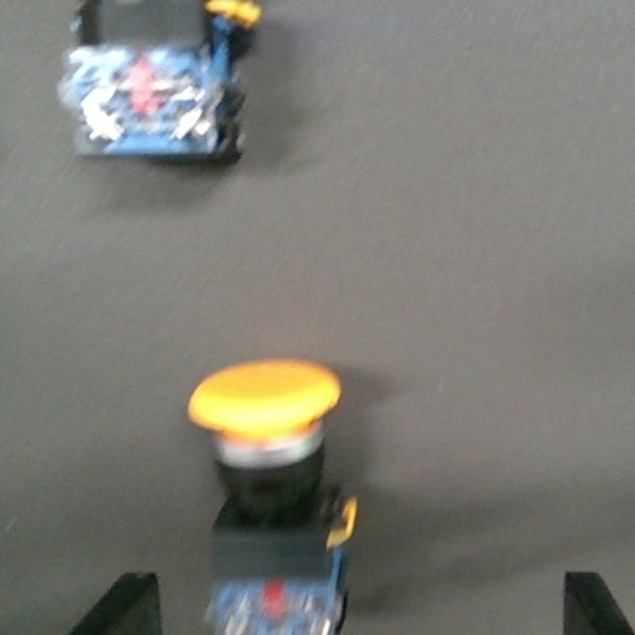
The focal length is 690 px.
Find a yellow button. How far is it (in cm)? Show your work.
Pixel: (259, 400)
Opposite edges: (191, 399), (338, 399)
Span in pixels = 338 - 191 = 147 px
True span ≈ 3.8 cm
Depth = focal length × true span / span in pixels = 690 × 3.8 / 147 = 17.8 cm
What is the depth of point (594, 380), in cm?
20.4
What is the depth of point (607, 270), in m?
0.20
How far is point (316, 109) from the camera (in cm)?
18.8
